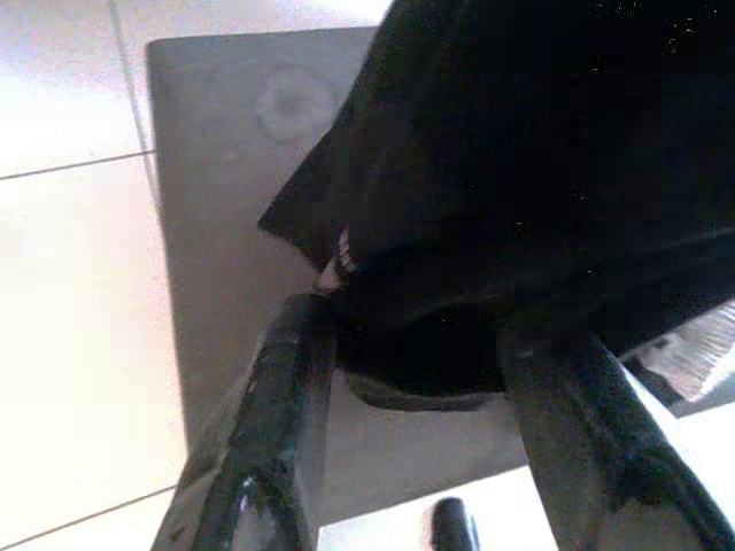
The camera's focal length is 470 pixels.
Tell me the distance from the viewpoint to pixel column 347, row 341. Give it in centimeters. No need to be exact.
Close to 10cm.
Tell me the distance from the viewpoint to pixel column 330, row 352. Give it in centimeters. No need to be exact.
Close to 9cm.
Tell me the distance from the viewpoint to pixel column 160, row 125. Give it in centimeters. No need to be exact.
Close to 45cm.
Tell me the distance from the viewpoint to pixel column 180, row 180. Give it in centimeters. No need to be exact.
Close to 43cm.
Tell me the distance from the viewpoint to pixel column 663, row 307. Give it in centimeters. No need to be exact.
Close to 8cm.
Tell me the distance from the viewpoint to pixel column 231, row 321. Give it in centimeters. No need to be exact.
Close to 39cm.
